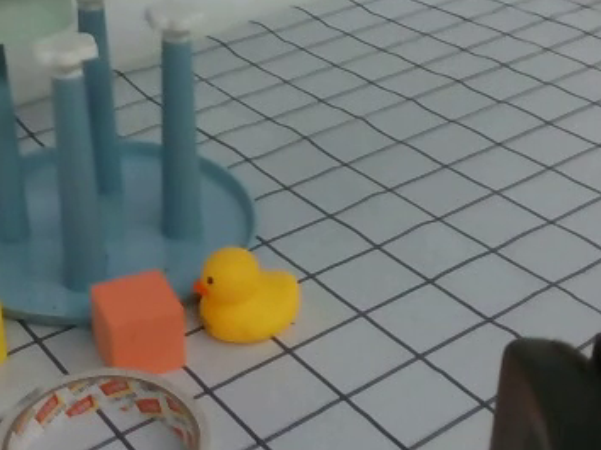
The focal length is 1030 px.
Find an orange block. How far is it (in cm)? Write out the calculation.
Location: (136, 308)
Endpoints: (128, 278), (149, 370)
Apparent span = sqrt((149 - 128)^2 + (370 - 278)^2) = 94 px
Actual span: about 4.1 cm
Distance = focal length * actual span / apparent span = 1030 * 4.1 / 94 = 44.9 cm
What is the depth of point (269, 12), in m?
0.83
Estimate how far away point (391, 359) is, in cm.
46.1
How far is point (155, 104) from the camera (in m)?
0.70
